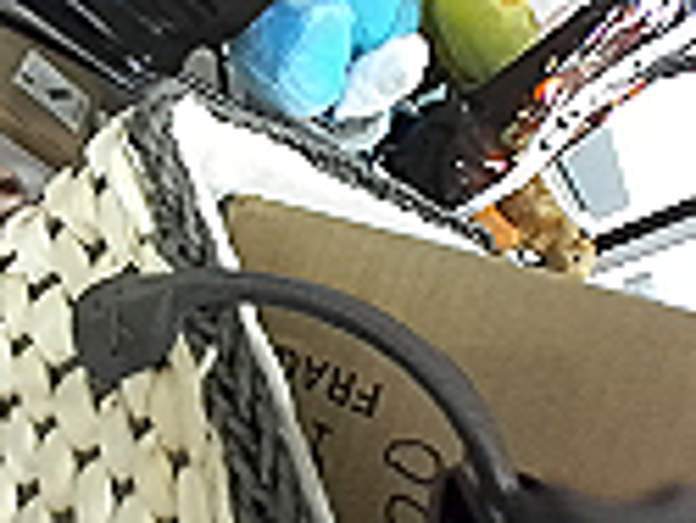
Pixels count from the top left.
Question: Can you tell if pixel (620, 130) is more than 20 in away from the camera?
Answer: Yes.

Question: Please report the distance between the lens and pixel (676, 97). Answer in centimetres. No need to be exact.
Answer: About 99 cm.

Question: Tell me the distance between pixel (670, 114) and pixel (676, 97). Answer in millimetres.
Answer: About 65 mm.

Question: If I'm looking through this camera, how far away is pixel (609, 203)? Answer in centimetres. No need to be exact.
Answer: About 137 cm.

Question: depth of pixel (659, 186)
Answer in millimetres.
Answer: About 1334 mm.

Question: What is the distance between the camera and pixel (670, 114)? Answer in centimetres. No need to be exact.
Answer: About 105 cm.

